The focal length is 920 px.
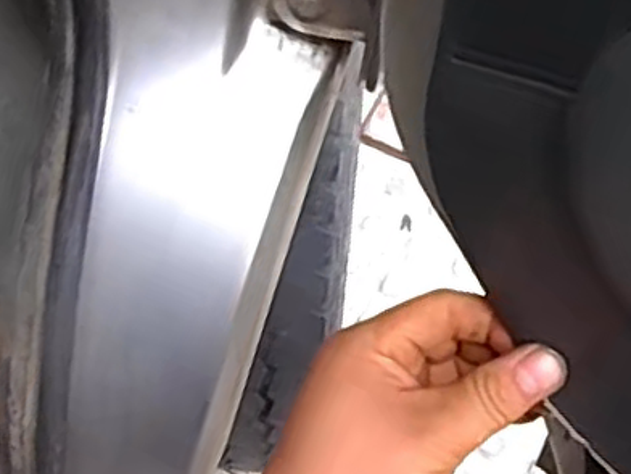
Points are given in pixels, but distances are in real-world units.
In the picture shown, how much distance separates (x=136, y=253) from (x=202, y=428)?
0.327 feet

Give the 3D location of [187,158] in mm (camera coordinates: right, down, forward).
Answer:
(-59, -35, 425)

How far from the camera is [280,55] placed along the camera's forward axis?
1.399 feet

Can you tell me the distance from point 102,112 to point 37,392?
0.454 feet

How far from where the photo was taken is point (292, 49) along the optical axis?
1.403 feet

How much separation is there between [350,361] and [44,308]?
0.145m

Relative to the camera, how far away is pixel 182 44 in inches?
16.32

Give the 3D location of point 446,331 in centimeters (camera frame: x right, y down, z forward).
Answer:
(5.1, 3.8, 37.1)

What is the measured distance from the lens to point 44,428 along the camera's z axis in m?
0.444

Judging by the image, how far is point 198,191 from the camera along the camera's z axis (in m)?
0.426

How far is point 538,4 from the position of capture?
0.337 meters

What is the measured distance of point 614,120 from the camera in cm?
26.2

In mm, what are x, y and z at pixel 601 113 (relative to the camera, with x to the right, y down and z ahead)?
(77, -33, 265)

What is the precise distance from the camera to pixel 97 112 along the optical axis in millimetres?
392

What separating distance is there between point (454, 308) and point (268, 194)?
0.347ft

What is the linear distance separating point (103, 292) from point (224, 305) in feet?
0.186

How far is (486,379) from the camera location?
351 millimetres
